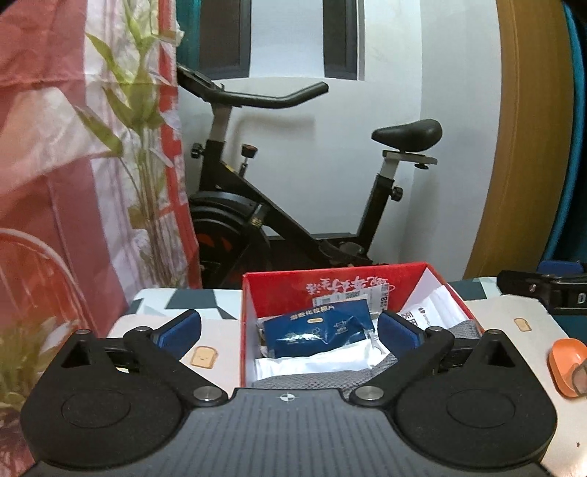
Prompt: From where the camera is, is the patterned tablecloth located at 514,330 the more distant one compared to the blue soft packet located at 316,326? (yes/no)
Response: Yes

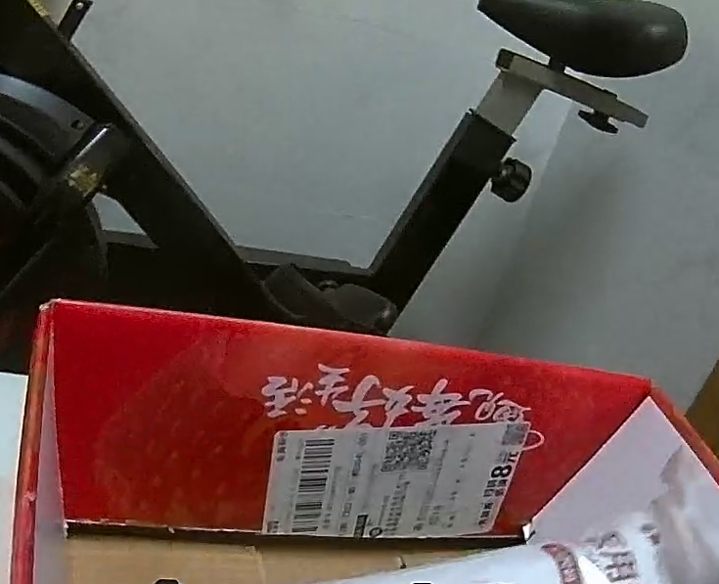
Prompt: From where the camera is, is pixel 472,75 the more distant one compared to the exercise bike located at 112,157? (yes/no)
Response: Yes

